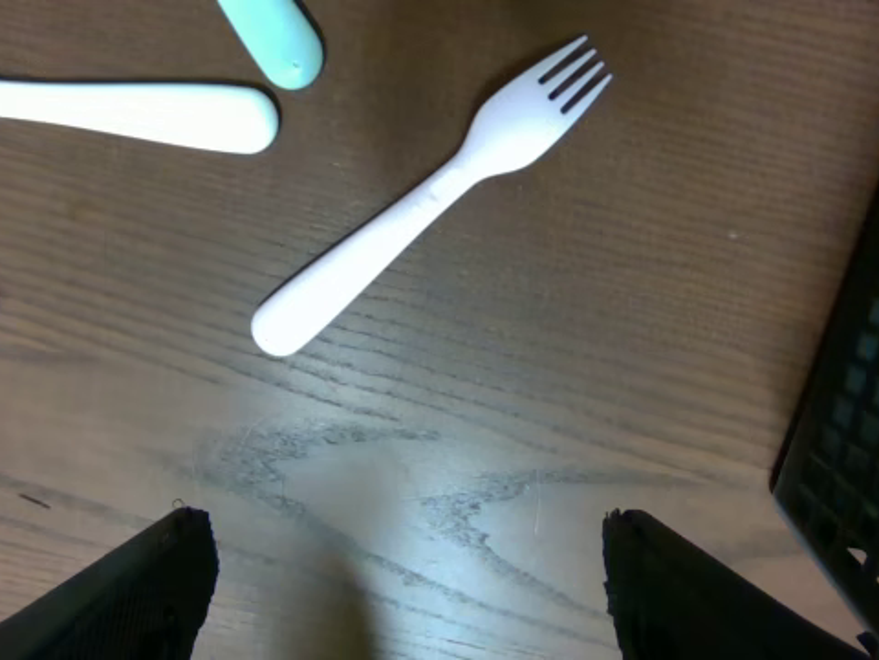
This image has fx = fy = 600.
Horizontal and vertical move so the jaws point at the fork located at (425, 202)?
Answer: Jog 0.009 m to the right and 0.019 m up.
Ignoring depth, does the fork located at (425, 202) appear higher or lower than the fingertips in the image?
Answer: In the image, the fork located at (425, 202) appears higher than the fingertips.
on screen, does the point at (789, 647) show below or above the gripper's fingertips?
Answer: The point at (789, 647) appears below the gripper's fingertips in the picture.
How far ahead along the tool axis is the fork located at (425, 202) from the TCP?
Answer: Roughly 0.144 m ahead of the tips.
